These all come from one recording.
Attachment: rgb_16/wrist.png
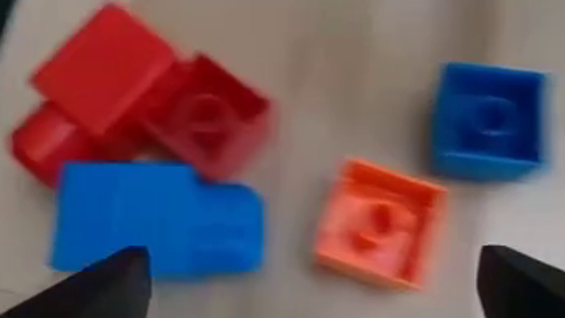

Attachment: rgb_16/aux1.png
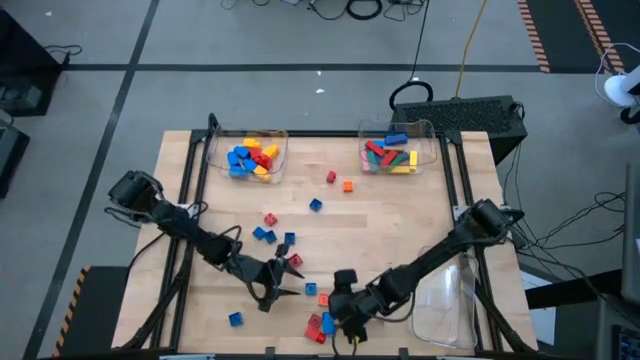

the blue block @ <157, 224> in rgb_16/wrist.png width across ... 32 millimetres
